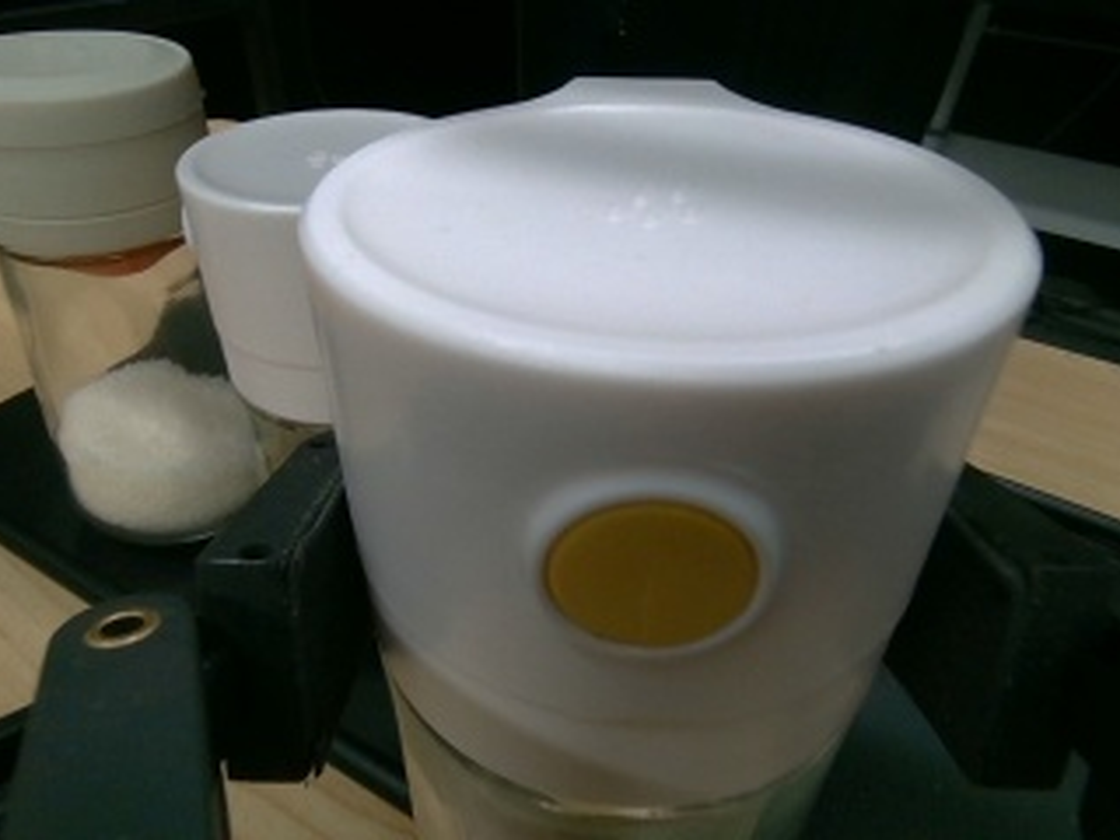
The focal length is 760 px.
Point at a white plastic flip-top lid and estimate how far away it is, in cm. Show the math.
Position in the image: (638, 225)
Edges: (306, 231), (1027, 231)
Apparent span = 1027 - 306 = 721 px
True span ≈ 4.9 cm
Distance = focal length * true span / apparent span = 760 * 4.9 / 721 = 5.2 cm
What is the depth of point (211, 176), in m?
0.14
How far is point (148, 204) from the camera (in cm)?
17.4
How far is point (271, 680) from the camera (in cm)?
6.7
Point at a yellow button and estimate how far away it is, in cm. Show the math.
Position in the image: (649, 565)
Edges: (547, 574), (757, 574)
Apparent span = 757 - 547 = 210 px
True span ≈ 1.3 cm
Distance = focal length * true span / apparent span = 760 * 1.3 / 210 = 4.7 cm
